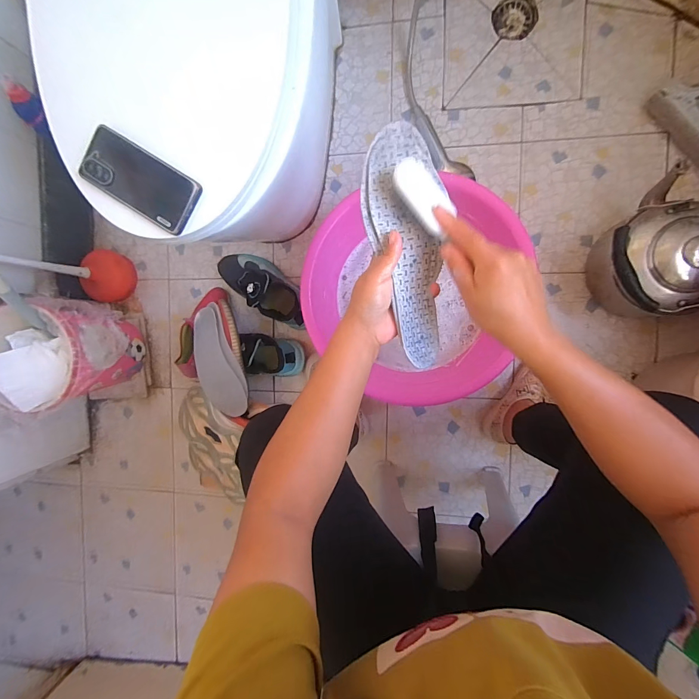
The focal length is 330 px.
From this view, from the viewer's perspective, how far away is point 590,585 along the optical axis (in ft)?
1.360

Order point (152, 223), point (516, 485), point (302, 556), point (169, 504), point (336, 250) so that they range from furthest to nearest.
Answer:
point (169, 504)
point (516, 485)
point (336, 250)
point (152, 223)
point (302, 556)

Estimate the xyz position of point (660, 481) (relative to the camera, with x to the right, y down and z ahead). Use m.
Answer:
(0.261, 0.110, 0.280)

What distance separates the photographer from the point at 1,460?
754mm

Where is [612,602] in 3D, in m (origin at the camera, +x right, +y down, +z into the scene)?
(0.312, 0.301, 0.397)

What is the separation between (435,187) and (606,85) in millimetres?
770

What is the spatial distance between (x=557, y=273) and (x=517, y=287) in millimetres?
596

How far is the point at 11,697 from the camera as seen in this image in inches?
38.74

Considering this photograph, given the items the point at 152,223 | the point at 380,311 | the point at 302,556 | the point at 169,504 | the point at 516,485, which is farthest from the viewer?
the point at 169,504

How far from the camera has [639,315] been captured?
2.478 feet

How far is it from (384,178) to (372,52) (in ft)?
2.331

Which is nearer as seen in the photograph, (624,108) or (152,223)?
(152,223)

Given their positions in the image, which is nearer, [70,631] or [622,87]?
[622,87]

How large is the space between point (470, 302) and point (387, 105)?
2.392ft

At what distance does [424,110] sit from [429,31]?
183 millimetres

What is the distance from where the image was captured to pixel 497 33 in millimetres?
798

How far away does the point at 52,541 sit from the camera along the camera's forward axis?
1.034 meters

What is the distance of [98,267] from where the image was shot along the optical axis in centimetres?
85.7

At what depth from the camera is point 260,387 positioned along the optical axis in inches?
34.65

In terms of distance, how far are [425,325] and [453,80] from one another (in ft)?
2.440

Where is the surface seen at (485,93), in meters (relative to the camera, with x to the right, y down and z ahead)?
(0.320, -0.603, 0.787)

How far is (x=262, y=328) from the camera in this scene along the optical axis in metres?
0.889

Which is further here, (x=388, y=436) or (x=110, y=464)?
(x=110, y=464)
